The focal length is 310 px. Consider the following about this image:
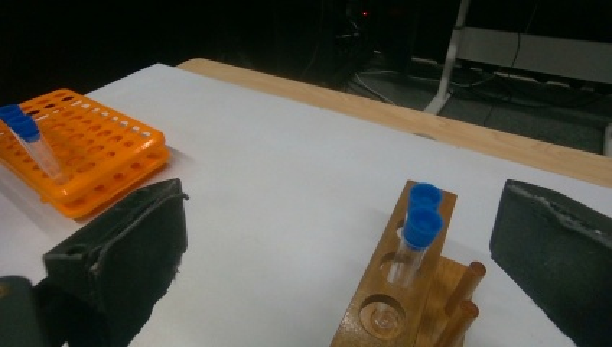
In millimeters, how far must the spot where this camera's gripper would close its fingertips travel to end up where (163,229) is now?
58

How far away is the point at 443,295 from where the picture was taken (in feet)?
0.76

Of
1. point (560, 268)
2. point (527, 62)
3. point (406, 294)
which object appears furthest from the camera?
point (527, 62)

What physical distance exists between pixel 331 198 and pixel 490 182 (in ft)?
0.58

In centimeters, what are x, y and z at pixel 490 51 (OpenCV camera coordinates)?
(87.1, -57.4, 146.8)

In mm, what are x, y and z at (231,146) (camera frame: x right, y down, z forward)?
(-97, -35, 415)

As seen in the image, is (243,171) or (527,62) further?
(527,62)

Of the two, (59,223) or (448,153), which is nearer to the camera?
(59,223)

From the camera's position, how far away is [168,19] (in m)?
1.32

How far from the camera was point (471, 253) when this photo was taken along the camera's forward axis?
0.28 metres

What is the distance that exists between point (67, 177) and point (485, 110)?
180.0 centimetres

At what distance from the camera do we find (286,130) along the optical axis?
438 millimetres

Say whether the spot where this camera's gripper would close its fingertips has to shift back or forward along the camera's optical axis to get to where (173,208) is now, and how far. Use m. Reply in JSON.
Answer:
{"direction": "back", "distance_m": 0.035}

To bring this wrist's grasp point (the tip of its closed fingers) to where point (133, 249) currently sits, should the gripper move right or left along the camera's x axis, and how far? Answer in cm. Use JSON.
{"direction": "left", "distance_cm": 4.3}

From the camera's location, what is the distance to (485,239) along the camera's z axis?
0.29 meters

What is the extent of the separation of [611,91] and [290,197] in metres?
2.08

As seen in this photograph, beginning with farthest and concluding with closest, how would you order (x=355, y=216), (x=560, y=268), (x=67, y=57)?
(x=67, y=57), (x=355, y=216), (x=560, y=268)

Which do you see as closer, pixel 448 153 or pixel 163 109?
pixel 448 153

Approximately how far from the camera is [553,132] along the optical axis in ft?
4.79

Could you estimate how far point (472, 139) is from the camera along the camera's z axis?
17.17 inches

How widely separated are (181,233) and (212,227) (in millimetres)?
243

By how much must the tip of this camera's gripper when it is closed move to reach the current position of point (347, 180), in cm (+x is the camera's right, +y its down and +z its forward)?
(3.8, 0.1, 24.3)

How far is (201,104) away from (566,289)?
51.5 cm

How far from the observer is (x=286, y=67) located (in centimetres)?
167.0

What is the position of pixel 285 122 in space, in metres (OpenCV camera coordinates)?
(-0.029, -0.074, 0.456)

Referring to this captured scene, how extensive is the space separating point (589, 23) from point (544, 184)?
5.446 ft

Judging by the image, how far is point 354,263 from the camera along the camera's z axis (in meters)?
0.27
